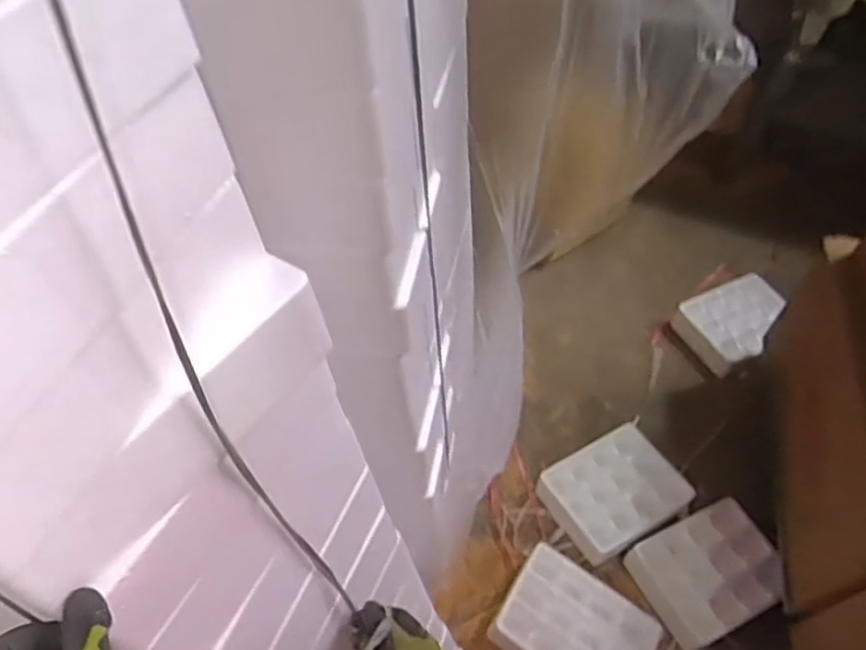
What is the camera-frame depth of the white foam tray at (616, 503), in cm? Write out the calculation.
Edges: (561, 530), (667, 459)
Real span across the line of sight ≈ 25.7 cm
Span in the image = √((667 - 561)² + (530 - 459)²) = 128 px
Focal length ≈ 660 px
Depth = focal length × real span / span in the image = 660 × 25.7 / 128 = 132.5 cm
